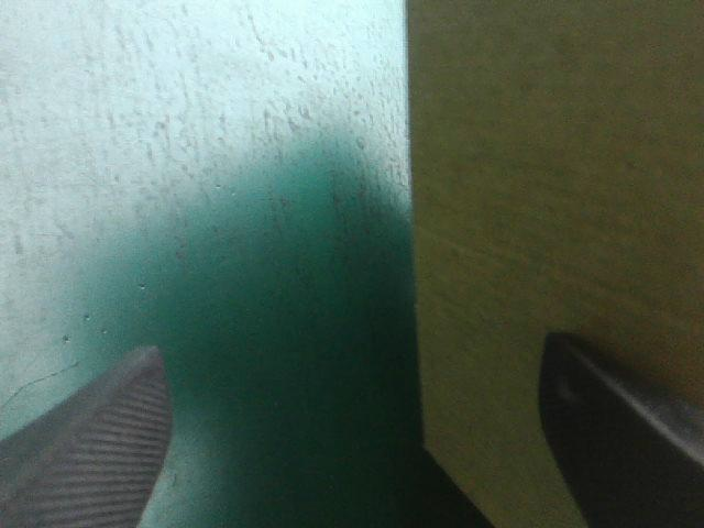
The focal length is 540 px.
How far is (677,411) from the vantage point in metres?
0.083

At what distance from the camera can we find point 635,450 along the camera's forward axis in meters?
0.084

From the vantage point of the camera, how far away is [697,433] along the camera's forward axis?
0.252 ft

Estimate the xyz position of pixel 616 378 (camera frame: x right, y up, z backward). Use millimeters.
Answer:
(46, -24, -94)

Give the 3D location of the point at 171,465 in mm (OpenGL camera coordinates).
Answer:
(-79, -103, -247)

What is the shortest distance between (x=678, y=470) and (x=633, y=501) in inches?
0.63

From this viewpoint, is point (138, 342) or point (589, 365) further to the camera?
point (138, 342)

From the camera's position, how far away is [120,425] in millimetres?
97

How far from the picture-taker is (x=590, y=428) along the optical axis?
0.321 ft

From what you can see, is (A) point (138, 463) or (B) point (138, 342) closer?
(A) point (138, 463)

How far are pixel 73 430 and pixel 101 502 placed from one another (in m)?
0.016

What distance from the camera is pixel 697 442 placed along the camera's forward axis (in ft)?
0.244

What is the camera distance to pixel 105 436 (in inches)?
3.62

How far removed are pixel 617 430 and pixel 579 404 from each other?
0.040 feet

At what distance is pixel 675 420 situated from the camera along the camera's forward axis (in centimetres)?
8.1

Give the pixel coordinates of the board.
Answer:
(549, 199)
